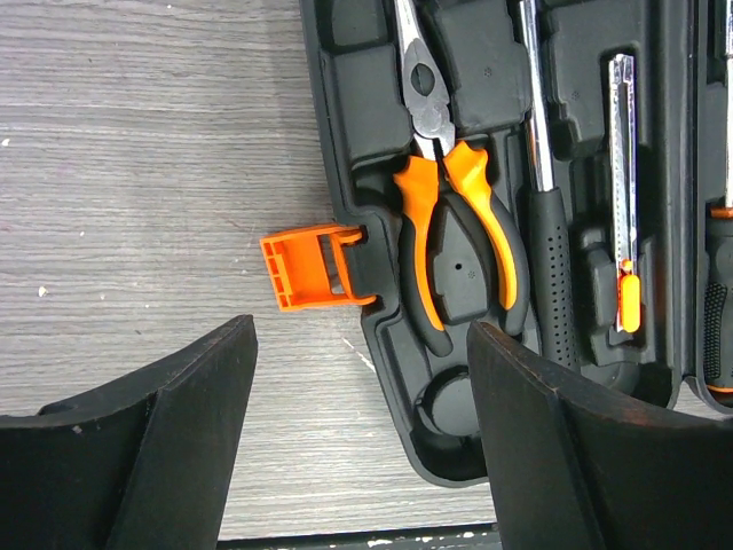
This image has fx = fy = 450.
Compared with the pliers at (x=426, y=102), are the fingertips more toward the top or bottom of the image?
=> The fingertips are closer to the bottom edge than the pliers at (x=426, y=102).
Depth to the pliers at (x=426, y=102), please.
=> Close to 179 mm.
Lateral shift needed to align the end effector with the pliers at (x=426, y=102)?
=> About 26 mm right.
